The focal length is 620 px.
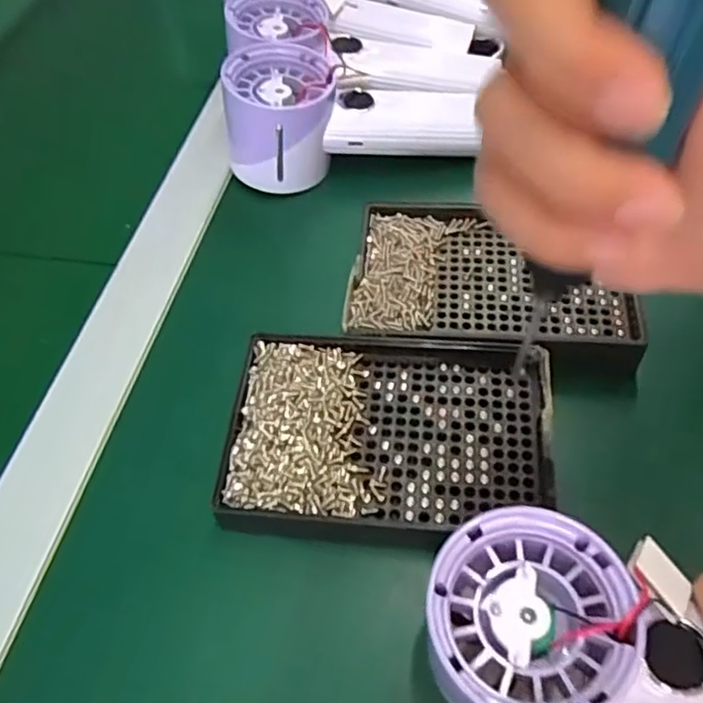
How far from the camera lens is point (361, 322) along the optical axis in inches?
11.98

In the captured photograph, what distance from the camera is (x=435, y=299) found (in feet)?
1.03

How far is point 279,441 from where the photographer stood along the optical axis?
0.881 feet

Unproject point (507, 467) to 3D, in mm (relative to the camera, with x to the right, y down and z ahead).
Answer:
(66, 49, 264)

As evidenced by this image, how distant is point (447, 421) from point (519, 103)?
6.23 inches

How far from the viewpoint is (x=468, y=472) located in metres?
0.26

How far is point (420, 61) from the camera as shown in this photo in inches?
15.80

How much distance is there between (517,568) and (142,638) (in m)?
0.34

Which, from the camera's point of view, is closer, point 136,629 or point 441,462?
point 441,462

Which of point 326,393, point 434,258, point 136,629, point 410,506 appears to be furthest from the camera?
point 136,629

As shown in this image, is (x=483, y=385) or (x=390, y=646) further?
(x=390, y=646)

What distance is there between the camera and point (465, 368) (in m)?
0.29

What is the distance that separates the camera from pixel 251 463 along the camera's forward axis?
0.26 meters

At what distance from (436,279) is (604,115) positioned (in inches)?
7.25

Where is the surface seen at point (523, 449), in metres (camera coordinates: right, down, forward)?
(0.074, 0.042, 0.268)

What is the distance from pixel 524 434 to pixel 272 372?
4.57 inches

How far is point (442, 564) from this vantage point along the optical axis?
0.669 feet

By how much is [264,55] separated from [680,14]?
287 millimetres

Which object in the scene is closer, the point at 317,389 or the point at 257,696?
the point at 317,389

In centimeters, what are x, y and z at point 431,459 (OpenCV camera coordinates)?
(3.4, 4.6, 26.8)

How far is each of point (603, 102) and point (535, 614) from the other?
0.15m

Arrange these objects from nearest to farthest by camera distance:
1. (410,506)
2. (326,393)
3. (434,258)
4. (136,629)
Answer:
1. (410,506)
2. (326,393)
3. (434,258)
4. (136,629)

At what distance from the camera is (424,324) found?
1.005ft
